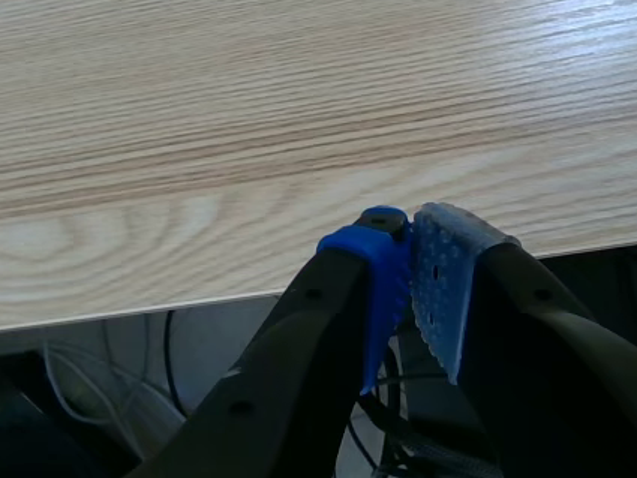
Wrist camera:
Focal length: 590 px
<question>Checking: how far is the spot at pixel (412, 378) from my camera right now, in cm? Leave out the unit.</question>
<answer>38.9</answer>
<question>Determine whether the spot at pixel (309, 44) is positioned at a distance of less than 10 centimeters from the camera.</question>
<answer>No.</answer>
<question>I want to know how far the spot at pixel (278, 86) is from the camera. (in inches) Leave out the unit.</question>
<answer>7.7</answer>
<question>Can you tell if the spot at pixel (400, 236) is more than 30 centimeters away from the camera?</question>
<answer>No.</answer>
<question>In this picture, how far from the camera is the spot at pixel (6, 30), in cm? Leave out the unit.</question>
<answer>21.6</answer>
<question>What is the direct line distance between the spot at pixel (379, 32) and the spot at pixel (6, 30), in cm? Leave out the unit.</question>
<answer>13.5</answer>
